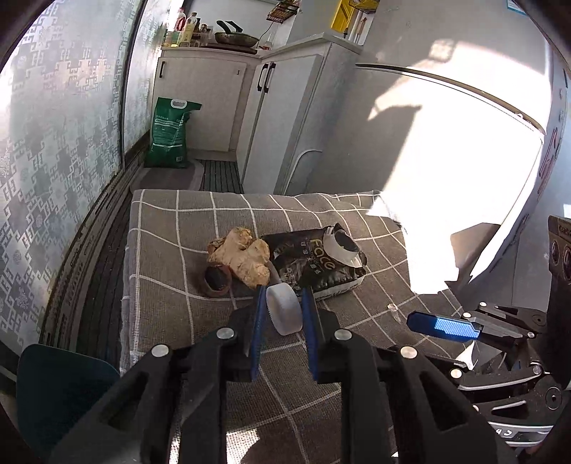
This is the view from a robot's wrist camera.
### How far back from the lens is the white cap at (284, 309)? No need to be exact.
approx. 11 cm

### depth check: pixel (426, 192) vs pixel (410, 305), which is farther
pixel (426, 192)

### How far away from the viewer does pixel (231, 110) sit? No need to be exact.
approx. 114 cm

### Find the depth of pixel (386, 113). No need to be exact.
approx. 29 cm

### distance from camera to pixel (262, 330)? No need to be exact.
approx. 9 cm

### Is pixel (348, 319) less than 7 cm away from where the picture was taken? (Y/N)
N

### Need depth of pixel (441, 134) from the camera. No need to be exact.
approx. 20 cm

